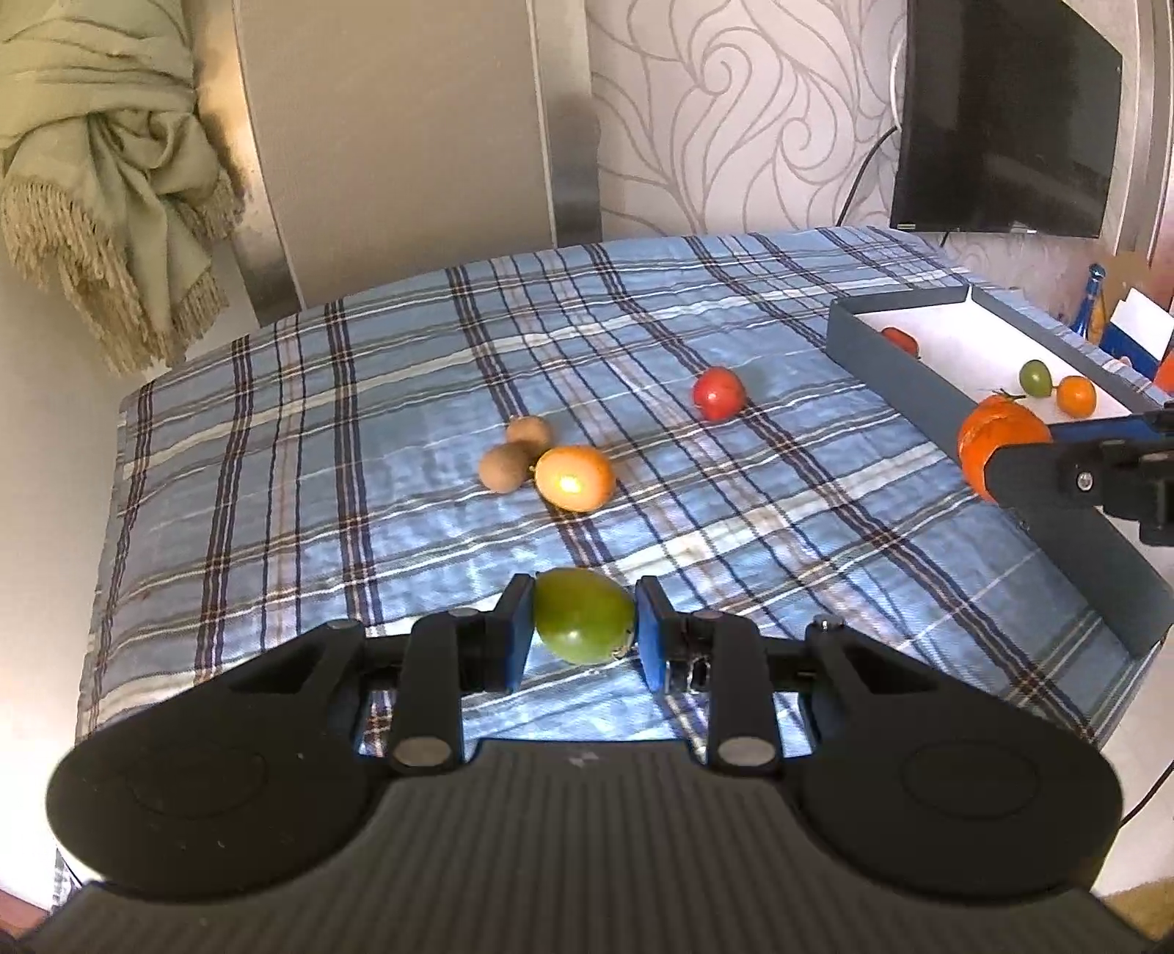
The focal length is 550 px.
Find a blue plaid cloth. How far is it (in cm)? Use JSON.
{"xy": [331, 441], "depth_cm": 32.4}
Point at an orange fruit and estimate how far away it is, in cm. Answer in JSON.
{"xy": [574, 478], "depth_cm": 25.3}
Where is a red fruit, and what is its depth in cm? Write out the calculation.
Location: (718, 393)
Endpoints: (705, 370), (732, 418)
Apparent size = √((732 - 705)² + (418 - 370)²) = 55 px
True size ≈ 3.1 cm
Depth = focal length × true size / apparent size = 550 × 3.1 / 55 = 31.0 cm
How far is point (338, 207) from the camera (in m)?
0.47
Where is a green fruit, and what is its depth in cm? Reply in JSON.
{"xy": [584, 615], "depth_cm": 14.1}
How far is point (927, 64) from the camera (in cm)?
49.5
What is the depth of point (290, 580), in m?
0.24
